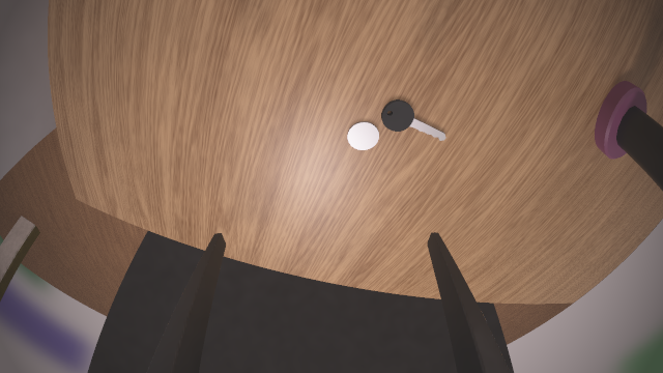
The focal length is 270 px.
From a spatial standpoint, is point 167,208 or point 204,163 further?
point 167,208

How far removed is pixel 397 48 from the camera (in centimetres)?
15.4

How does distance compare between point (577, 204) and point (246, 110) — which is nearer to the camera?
point (246, 110)

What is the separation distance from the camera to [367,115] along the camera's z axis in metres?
0.186

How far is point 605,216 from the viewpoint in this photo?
26.7 centimetres

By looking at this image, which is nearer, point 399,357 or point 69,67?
point 69,67

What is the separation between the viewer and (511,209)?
0.816 feet

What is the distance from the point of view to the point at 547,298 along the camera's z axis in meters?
0.446

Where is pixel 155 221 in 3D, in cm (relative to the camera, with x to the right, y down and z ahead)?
(-20.4, 4.0, 26.1)

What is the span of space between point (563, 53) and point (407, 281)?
12.47 inches

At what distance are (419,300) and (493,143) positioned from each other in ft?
2.242

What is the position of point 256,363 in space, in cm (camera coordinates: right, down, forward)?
(-15.6, 36.7, 45.4)

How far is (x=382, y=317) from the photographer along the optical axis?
656 mm

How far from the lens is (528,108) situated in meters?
0.174

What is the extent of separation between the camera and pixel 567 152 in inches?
7.83

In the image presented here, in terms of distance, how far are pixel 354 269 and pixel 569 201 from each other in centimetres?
29.4

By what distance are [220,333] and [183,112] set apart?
48.6 cm

